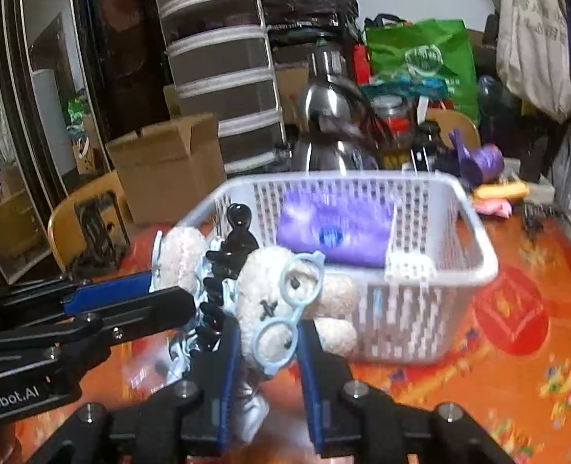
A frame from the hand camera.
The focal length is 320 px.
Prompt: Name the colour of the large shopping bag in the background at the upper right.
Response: The bag is bright green.

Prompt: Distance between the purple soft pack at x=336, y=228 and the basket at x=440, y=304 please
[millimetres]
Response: 141 mm.

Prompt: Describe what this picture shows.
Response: A black gripper is holding a fluffy white plush toy and other small items in front of a white plastic basket on a table with a colourful orange cover, with household clutter behind.

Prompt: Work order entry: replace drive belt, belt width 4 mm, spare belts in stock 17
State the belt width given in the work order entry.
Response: 4 mm

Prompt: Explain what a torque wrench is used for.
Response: A torque wrench is used to tighten a bolt or nut to a specific torque.

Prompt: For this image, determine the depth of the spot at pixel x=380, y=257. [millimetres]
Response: 310 mm.

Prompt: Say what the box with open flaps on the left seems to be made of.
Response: It seems to be made of brown cardboard.

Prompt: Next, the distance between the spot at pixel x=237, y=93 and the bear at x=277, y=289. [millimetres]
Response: 601 mm.

